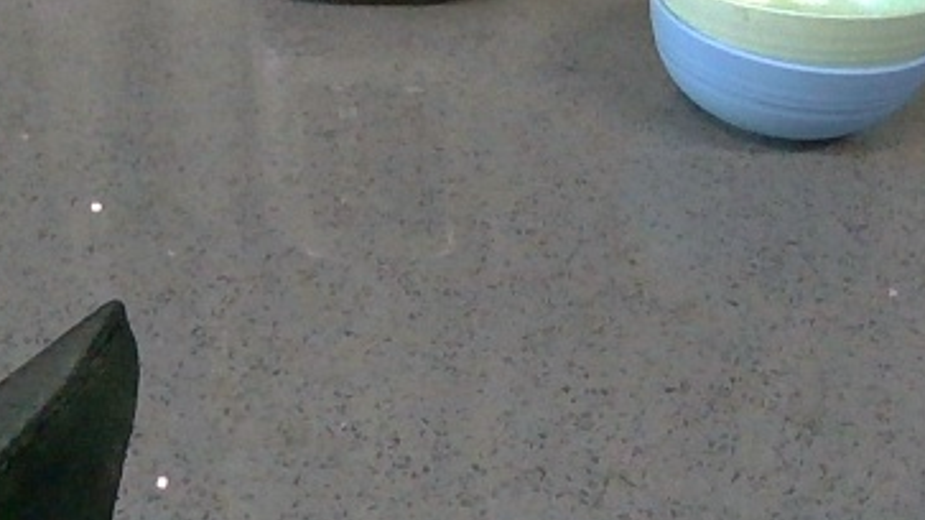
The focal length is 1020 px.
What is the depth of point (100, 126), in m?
0.466
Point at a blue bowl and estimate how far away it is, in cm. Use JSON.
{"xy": [770, 98], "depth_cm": 43.1}
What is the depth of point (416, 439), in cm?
31.7
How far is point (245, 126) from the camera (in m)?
0.470
